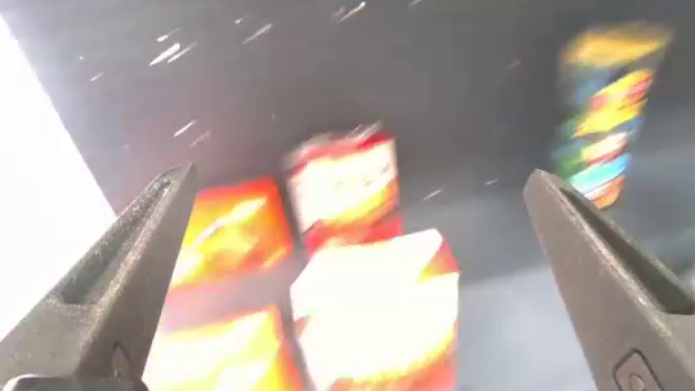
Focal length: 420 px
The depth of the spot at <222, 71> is 42 cm.
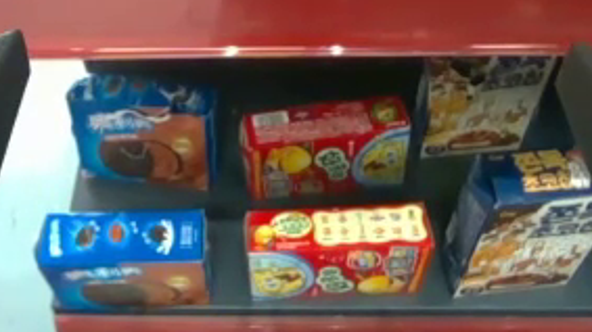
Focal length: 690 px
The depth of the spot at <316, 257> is 57 cm.
